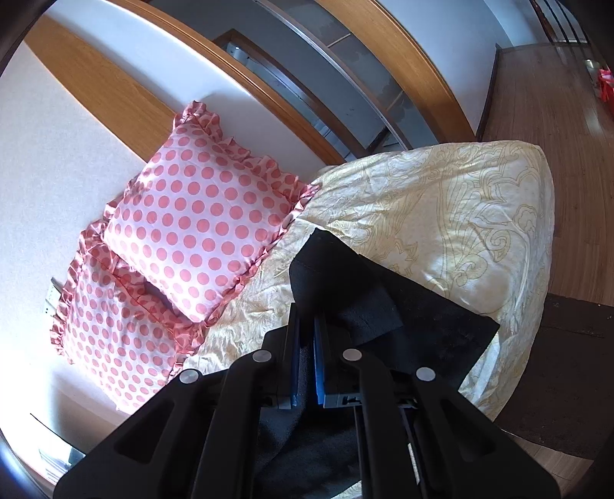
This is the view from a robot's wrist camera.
Q1. Out of the surface at [340, 381] and the surface at [411, 215], which is closer in? Tell me briefly.
A1. the surface at [340, 381]

Q2. Estimate, in the real 3D scene, the distance from the surface at [134, 146] to the surface at [340, 381]. No need to be exact. Tell me briefly.
A2. Around 73 cm, point to point.

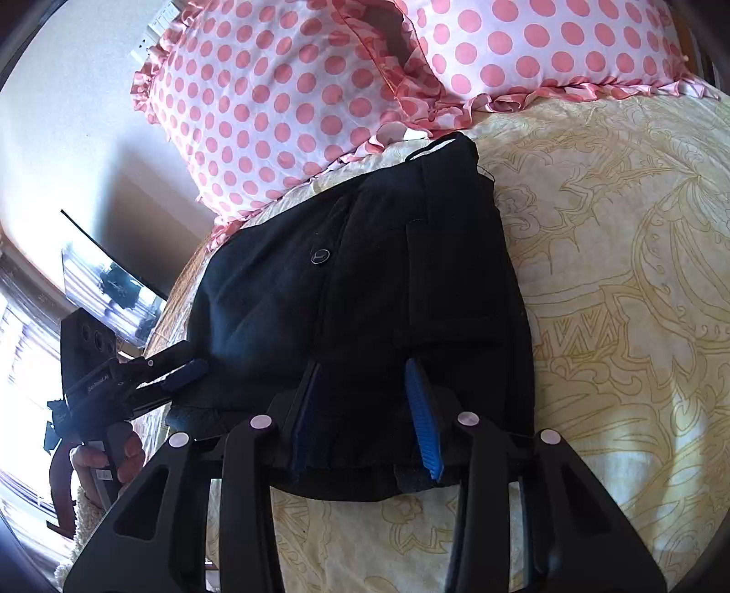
Q3. Out of the surface at [261, 285] and the surface at [515, 374], which is closer in? Tell me briefly.
A3. the surface at [515, 374]

Q4. Estimate, in the real 3D scene, the distance from the surface at [491, 288] to the surface at [261, 285]. No need to be exact. Tell me briefly.
A4. Around 18 cm, point to point.

